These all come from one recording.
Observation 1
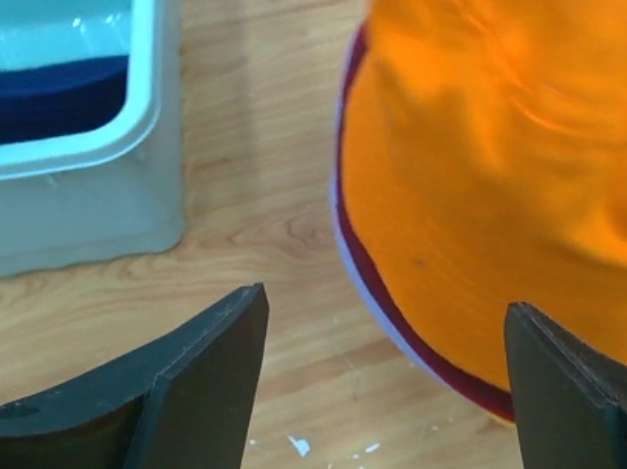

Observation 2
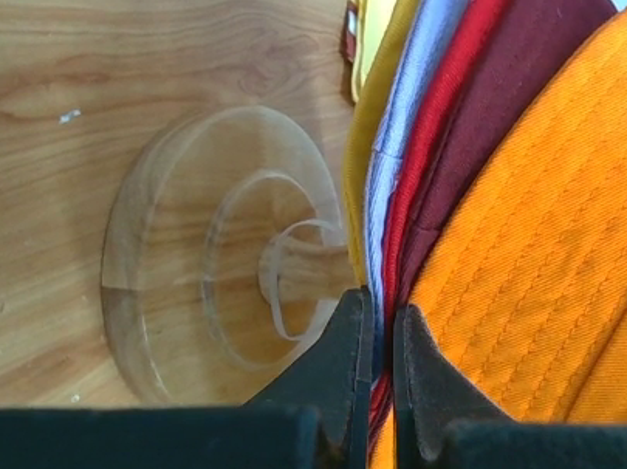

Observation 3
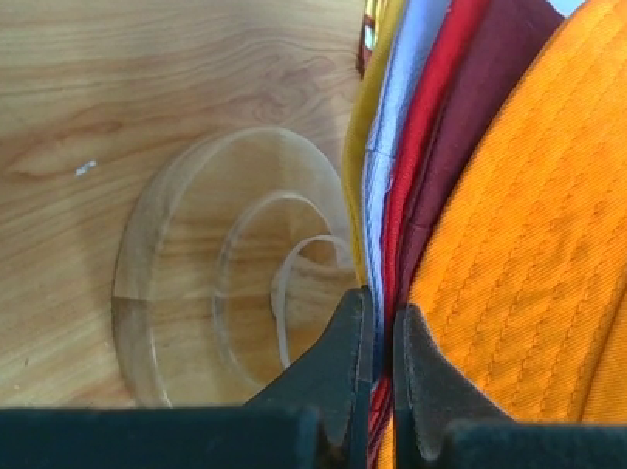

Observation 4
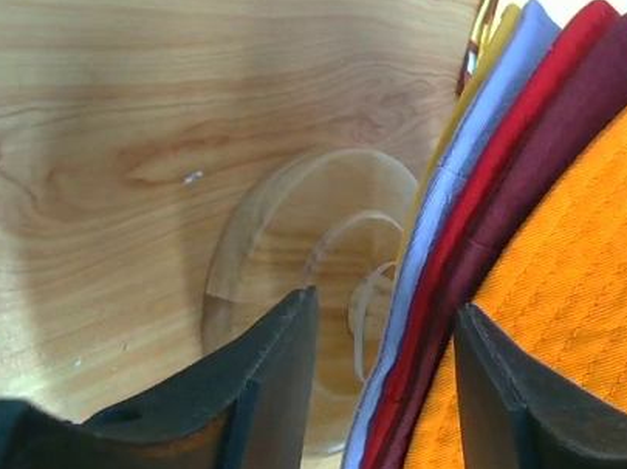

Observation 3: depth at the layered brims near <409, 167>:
14.7 cm
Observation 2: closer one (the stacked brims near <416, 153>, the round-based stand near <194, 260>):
The stacked brims
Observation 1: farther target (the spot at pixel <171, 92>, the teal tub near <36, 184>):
The spot at pixel <171, 92>
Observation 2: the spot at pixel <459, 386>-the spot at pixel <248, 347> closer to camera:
The spot at pixel <459, 386>
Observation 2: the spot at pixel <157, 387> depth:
24.5 cm
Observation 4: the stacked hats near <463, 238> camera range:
15.1 cm
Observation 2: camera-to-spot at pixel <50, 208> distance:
22.3 cm
